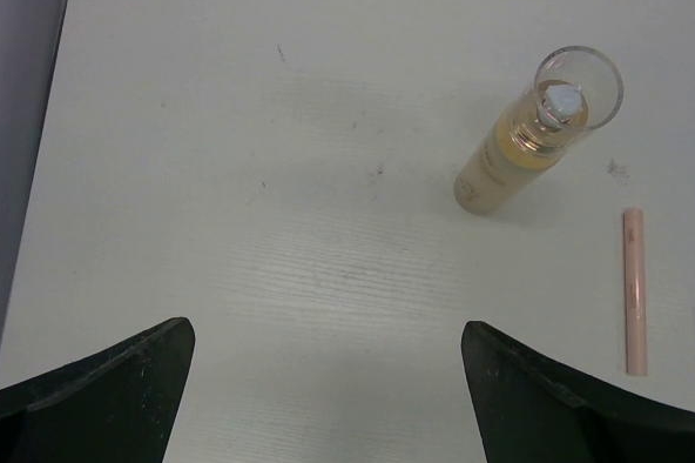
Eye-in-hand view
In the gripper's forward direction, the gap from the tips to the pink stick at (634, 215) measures 0.184 m.
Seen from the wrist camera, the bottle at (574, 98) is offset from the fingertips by 0.114 m right.
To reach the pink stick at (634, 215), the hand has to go right.
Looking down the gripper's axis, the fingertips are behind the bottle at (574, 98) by 0.120 m.
